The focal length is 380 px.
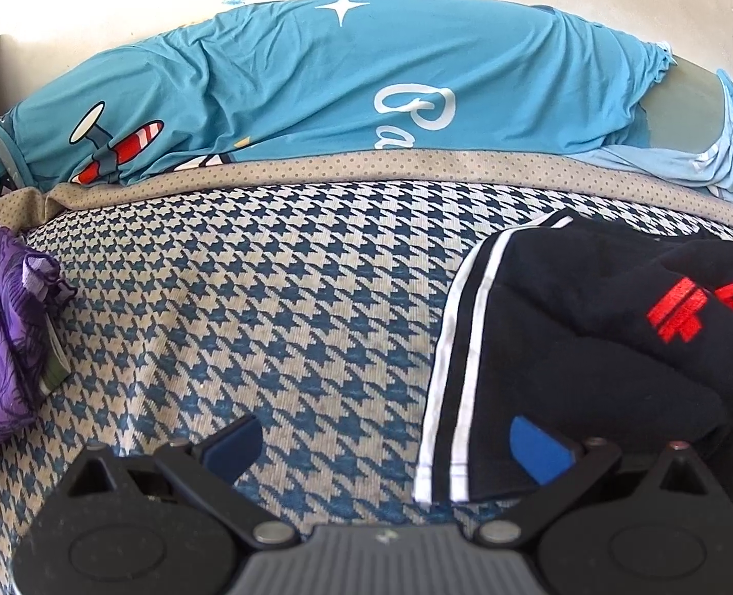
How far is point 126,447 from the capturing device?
0.180 metres

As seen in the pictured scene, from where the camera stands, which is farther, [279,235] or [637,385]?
[279,235]

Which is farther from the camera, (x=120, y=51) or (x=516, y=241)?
(x=120, y=51)

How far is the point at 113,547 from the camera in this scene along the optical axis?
0.046 metres

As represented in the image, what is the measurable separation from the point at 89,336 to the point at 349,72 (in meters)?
0.323

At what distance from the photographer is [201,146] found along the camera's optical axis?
1.182ft

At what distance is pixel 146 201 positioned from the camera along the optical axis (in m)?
0.362

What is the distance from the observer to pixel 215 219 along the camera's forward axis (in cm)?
31.9

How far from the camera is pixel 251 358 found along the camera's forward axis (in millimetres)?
226

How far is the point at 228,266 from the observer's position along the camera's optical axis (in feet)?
0.914

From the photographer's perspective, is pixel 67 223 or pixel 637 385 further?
pixel 67 223

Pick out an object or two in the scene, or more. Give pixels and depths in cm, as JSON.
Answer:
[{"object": "black garment", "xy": [608, 345], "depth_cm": 17.0}, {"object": "houndstooth bed cover", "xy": [274, 309], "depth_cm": 25.0}]

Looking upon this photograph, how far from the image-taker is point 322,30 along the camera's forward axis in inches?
11.82

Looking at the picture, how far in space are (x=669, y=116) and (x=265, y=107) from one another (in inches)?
16.95

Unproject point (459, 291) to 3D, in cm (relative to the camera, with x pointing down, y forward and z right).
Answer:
(-0.4, 23.6, 5.8)

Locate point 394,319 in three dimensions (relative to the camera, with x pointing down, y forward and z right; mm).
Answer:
(14, 239, 17)

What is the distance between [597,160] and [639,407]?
28.1 cm

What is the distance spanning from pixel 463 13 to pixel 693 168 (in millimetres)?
297
